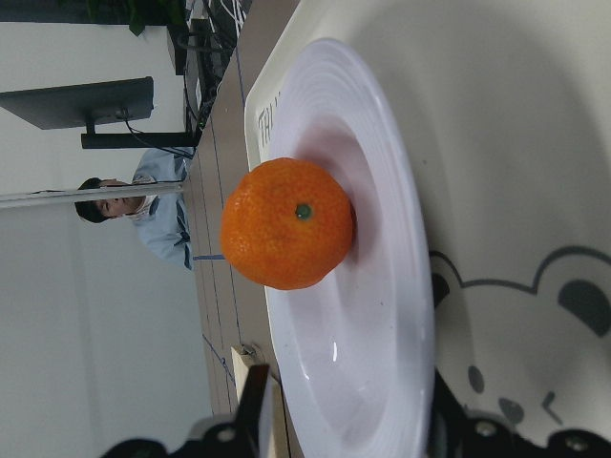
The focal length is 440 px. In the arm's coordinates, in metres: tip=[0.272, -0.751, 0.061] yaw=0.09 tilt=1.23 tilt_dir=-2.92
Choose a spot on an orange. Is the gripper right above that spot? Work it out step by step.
Orange: pixel (287, 223)
Where the gripper would land: (465, 363)
Gap right in the image ≈ -0.066 m
Gap up in the image ≈ 0.049 m
Image right, in the arm's axes = (cos(yaw), sin(yaw)) = (cos(0.09), sin(0.09)) = (0.996, 0.090)
Image up, in the arm's axes = (-sin(yaw), cos(yaw)) = (-0.090, 0.996)
Move = gap right × image right + gap up × image up = -0.066 × (0.996, 0.090) + 0.049 × (-0.090, 0.996) = (-0.070, 0.043) m
Goal = tip + move = (0.272, -0.751) + (-0.070, 0.043) = (0.202, -0.708) m
Distance to move = √((-0.070)² + 0.043²) = 0.082 m
Lined up (within 0.02 m)? 0.082 ≥ 0.02, so no
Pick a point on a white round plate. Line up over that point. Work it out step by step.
White round plate: pixel (353, 334)
Where the gripper would land: (465, 363)
Gap right in the image ≈ -0.078 m
Gap up in the image ≈ -0.020 m (measured parallel to the ground, though from here the point appears above the landing spot)
Image right, in the arm's axes = (cos(yaw), sin(yaw)) = (cos(0.09), sin(0.09)) = (0.996, 0.090)
Image up, in the arm's axes = (-sin(yaw), cos(yaw)) = (-0.090, 0.996)
Move = gap right × image right + gap up × image up = -0.078 × (0.996, 0.090) + (-0.020) × (-0.090, 0.996) = (-0.076, -0.027) m
Goal = tip + move = (0.272, -0.751) + (-0.076, -0.027) = (0.196, -0.778) m
Distance to move = √((-0.076)² + (-0.027)²) = 0.081 m
Already lined up (within 0.02 m)? 0.081 ≥ 0.02, so no
